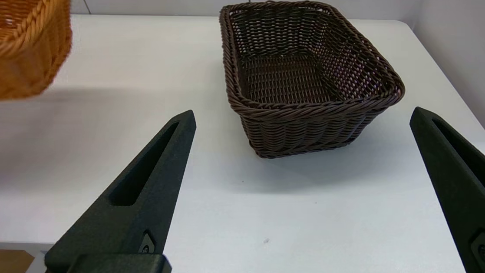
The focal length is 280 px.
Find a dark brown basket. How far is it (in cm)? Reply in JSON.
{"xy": [313, 82], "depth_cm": 49.9}
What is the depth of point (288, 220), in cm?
31.2
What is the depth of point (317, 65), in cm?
53.6
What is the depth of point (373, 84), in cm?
38.0
